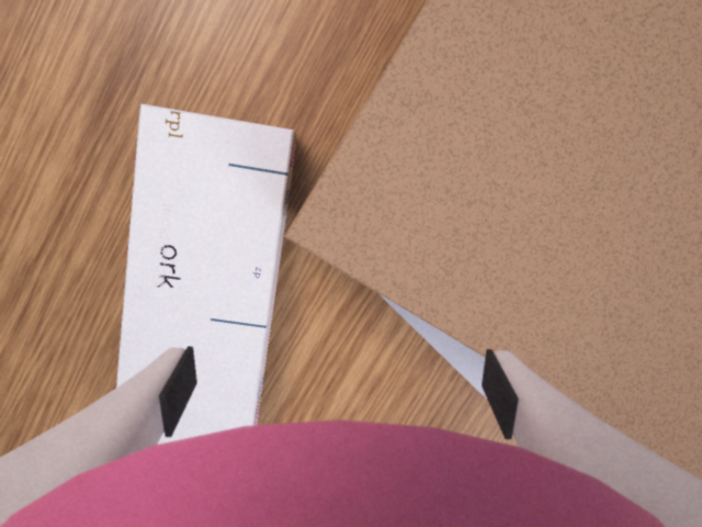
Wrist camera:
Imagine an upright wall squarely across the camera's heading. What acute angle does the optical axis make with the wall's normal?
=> around 79 deg
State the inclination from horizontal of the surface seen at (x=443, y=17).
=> around 0 deg
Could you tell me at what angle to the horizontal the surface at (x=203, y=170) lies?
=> around 0 deg
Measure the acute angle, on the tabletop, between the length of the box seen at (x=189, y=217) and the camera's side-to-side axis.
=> around 81 deg
